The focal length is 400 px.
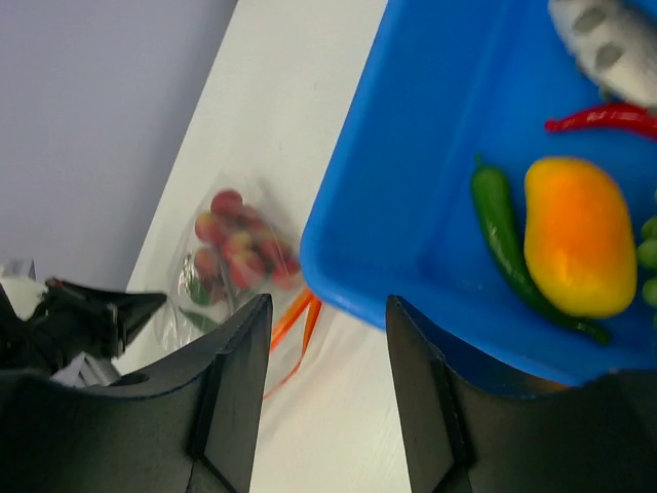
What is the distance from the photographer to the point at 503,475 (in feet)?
0.185

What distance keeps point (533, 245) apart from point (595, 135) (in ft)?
0.365

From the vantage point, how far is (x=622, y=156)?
0.973 feet

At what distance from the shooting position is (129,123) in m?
0.669

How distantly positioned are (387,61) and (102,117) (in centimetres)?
53.3

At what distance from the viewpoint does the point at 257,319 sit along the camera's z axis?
120 millimetres

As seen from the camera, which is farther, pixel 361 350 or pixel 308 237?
pixel 361 350

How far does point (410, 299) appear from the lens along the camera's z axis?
11.52 inches

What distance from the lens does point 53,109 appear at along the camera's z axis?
58.6 centimetres

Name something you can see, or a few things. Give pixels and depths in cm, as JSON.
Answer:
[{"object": "yellow pepper", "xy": [580, 236], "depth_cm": 26.0}, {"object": "fish", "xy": [605, 40], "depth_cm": 28.0}, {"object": "green chili", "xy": [498, 222], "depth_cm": 31.8}]

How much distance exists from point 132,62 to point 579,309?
0.704 meters

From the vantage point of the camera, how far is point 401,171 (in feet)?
1.119

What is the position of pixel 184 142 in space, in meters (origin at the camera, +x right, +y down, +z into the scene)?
(-0.255, -0.187, 0.688)

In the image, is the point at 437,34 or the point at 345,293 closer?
the point at 345,293

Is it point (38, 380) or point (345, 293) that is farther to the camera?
point (345, 293)

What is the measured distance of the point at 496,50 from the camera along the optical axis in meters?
0.372

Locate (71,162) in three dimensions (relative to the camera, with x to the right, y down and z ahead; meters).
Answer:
(-0.411, -0.138, 0.625)

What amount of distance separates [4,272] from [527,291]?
0.545 m
